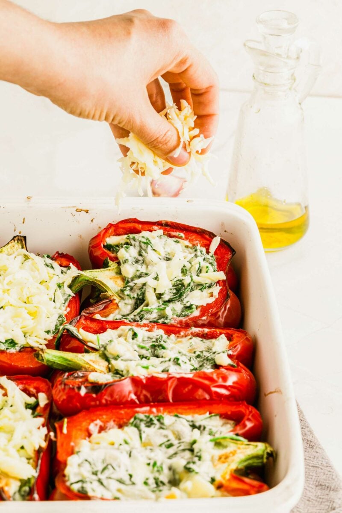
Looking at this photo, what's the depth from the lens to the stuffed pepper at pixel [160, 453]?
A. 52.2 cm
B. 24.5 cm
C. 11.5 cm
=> A. 52.2 cm
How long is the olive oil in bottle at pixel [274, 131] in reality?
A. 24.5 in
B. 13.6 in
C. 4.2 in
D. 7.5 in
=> D. 7.5 in
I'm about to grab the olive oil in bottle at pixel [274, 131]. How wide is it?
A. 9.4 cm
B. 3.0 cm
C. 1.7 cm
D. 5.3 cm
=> D. 5.3 cm
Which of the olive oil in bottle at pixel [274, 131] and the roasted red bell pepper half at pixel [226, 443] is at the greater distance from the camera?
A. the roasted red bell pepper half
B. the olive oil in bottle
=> B. the olive oil in bottle
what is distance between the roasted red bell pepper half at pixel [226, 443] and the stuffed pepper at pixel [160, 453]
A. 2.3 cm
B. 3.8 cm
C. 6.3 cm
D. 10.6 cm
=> B. 3.8 cm
